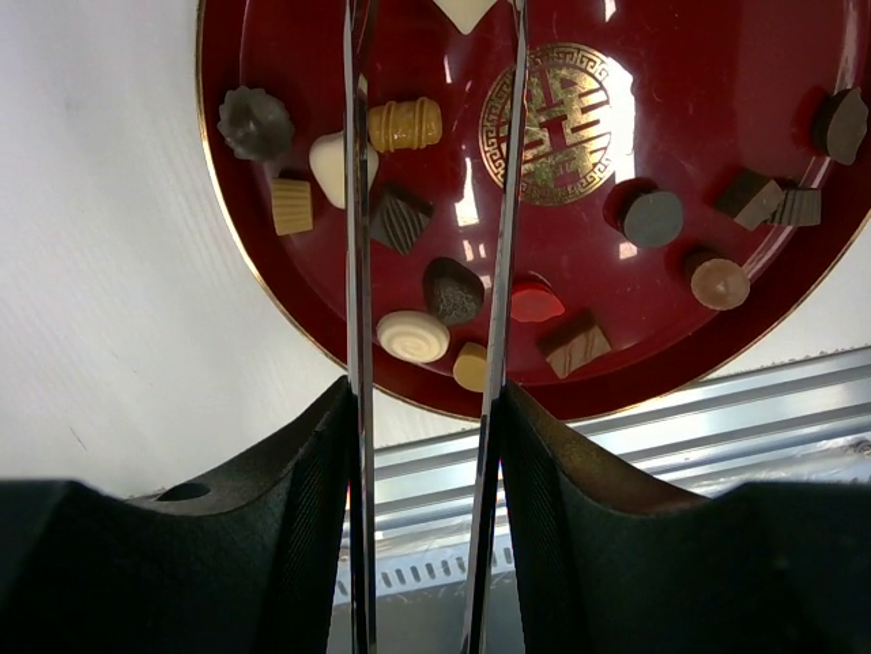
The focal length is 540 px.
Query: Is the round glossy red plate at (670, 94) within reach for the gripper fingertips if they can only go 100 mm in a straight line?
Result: no
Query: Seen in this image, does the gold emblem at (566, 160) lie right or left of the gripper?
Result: right
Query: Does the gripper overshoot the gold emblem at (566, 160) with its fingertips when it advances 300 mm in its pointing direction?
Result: yes
